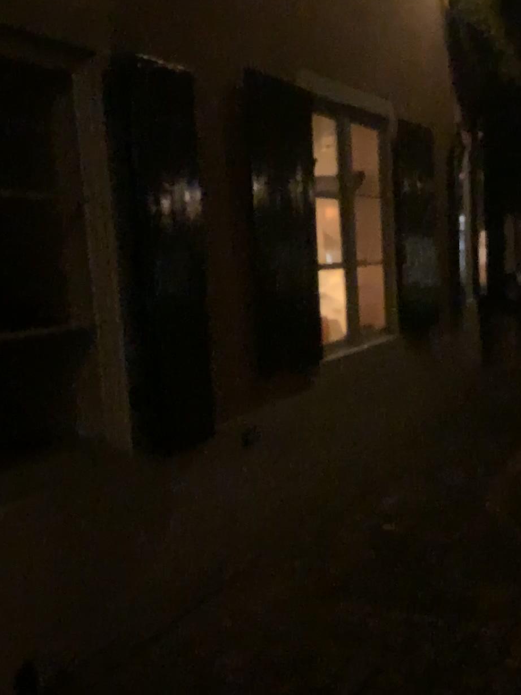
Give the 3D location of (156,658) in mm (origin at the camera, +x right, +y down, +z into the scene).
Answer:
(-384, 1154, 3355)

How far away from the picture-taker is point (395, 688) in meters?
3.09

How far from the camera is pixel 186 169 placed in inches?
143

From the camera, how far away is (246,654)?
3.36 meters

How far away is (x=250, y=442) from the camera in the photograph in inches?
173

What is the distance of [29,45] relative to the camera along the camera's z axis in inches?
123

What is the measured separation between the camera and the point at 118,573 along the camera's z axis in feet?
11.1

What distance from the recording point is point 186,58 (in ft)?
13.1

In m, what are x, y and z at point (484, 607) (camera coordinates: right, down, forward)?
(0.89, 1.04, 3.70)

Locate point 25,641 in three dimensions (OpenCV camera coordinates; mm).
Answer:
(-757, 947, 2889)

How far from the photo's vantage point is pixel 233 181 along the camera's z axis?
4337 millimetres

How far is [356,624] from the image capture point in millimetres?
3588
